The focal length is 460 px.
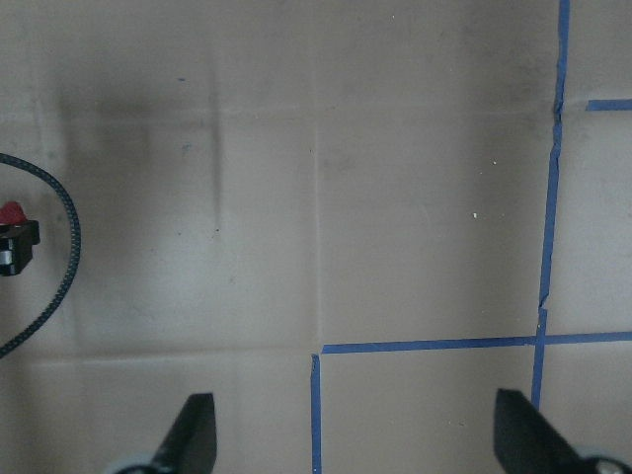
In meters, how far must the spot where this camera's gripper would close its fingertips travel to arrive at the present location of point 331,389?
0.319

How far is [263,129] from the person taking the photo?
412 millimetres

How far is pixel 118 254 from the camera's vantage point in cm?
42.9

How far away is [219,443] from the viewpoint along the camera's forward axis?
0.473 m

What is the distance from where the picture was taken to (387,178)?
42.5cm

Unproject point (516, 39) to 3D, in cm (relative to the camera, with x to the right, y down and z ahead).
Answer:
(17.7, -17.7, 40.4)

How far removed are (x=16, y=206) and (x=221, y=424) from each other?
11.15 inches

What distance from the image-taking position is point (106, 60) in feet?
1.299

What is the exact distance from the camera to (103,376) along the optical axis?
453mm

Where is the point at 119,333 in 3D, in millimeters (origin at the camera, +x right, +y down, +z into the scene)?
(-192, 92, 445)

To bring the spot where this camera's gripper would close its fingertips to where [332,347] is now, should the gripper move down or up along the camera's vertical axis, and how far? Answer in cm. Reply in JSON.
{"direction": "down", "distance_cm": 5.0}

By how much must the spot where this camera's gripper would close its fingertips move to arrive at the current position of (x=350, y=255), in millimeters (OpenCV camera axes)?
(19, -42, 278)

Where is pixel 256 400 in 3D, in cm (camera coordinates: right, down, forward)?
(-6.2, 16.4, 46.5)

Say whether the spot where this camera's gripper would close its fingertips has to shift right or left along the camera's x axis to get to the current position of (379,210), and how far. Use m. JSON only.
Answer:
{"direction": "right", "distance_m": 0.046}

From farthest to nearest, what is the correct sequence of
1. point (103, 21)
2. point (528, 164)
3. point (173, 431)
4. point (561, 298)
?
point (561, 298) → point (528, 164) → point (103, 21) → point (173, 431)

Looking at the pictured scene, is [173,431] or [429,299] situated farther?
[429,299]

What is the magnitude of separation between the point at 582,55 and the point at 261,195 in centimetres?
31.5

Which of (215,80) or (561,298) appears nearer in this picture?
(215,80)

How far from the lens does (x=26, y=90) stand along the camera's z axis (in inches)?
15.64

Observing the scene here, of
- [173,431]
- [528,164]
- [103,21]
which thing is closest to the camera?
[173,431]

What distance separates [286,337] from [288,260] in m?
0.078

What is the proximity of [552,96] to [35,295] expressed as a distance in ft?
1.689

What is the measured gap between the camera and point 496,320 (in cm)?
45.7

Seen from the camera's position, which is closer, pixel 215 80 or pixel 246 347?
pixel 215 80

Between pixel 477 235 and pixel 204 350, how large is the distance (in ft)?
0.943

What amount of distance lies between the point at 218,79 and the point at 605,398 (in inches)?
19.75

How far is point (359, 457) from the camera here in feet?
1.583
